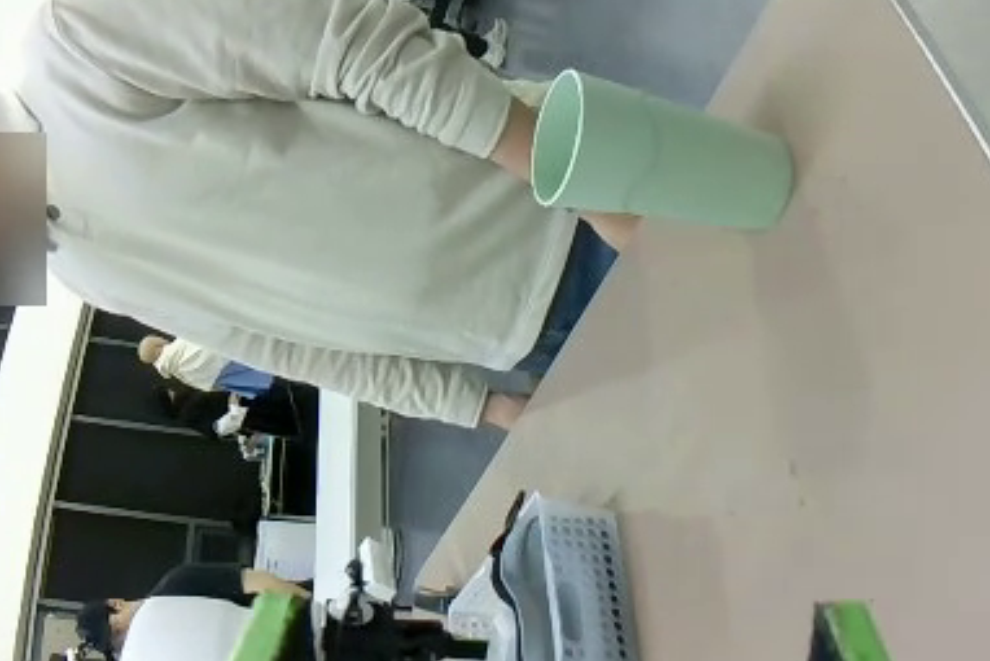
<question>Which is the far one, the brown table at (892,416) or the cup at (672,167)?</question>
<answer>cup</answer>
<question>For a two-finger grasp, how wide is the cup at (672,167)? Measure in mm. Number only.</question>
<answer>72</answer>
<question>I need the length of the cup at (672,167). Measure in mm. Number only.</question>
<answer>173</answer>
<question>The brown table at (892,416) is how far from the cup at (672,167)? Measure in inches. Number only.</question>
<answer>7.9</answer>
